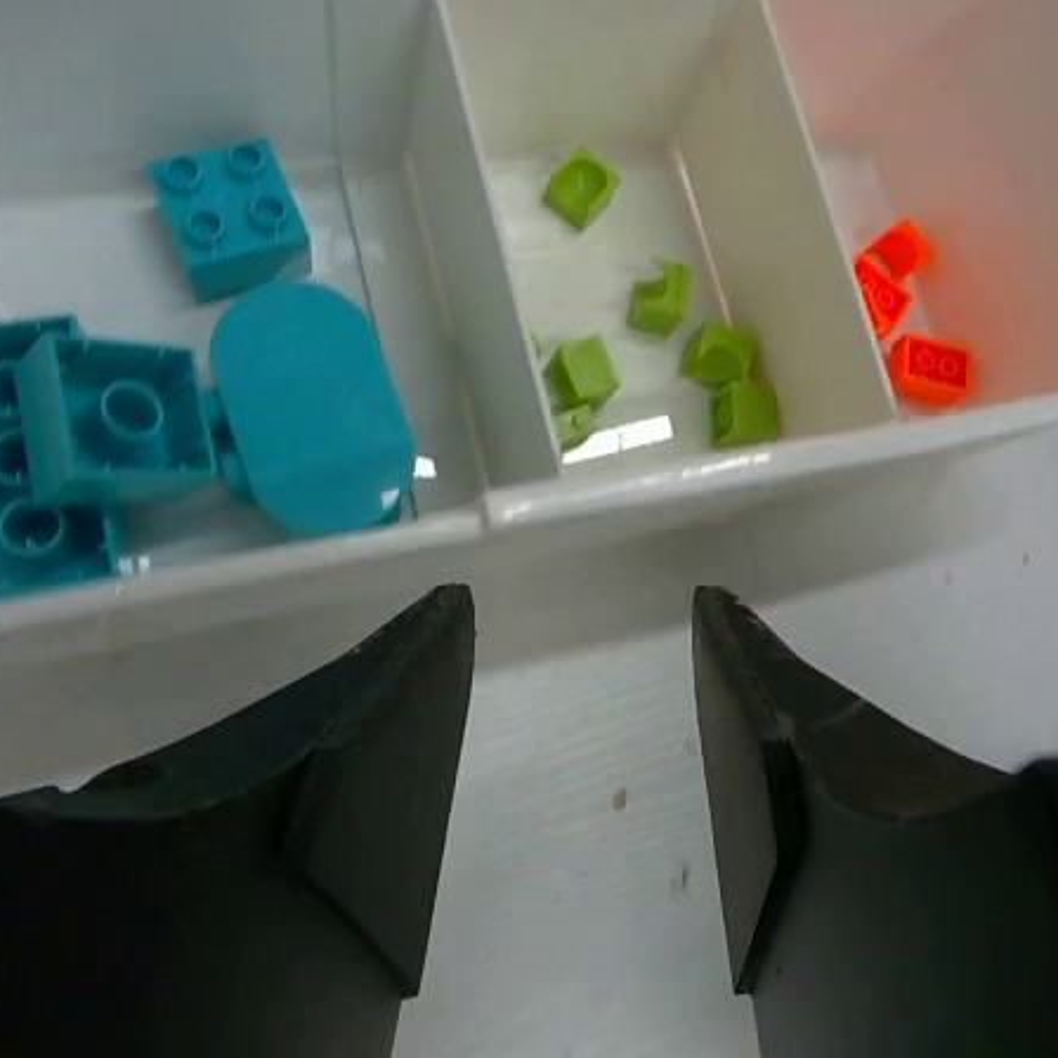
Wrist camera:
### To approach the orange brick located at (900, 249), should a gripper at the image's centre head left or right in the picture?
right

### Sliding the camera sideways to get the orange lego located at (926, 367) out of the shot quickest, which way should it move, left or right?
left

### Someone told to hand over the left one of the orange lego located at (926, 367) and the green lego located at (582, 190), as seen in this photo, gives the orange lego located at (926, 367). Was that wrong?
yes

